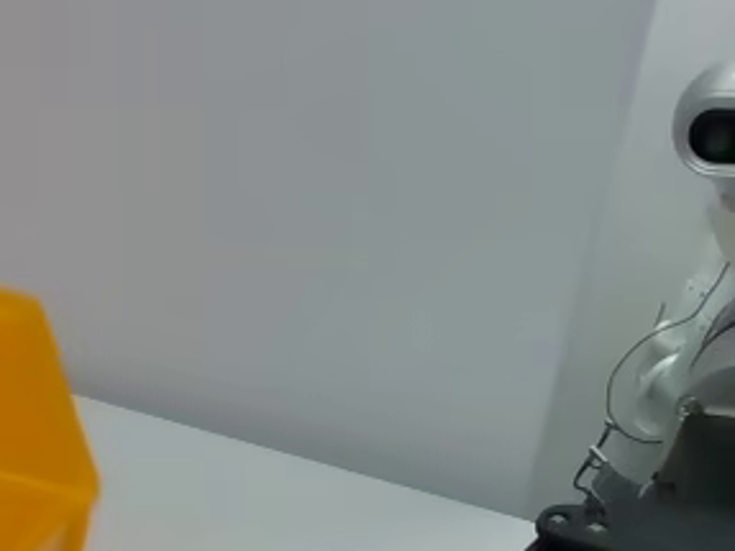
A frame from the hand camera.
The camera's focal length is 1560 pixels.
(1) Range to the point at (177, 401)? Report lengths in centimeters.
Solution: 90.9 cm
(2) How far away from the viewer does the point at (321, 334) sit? Report lengths in centimeters.
Solution: 89.3 cm
(3) Which is closer to where the photo was taken from, the point at (487, 211) or the point at (21, 431)?
Solution: the point at (21, 431)
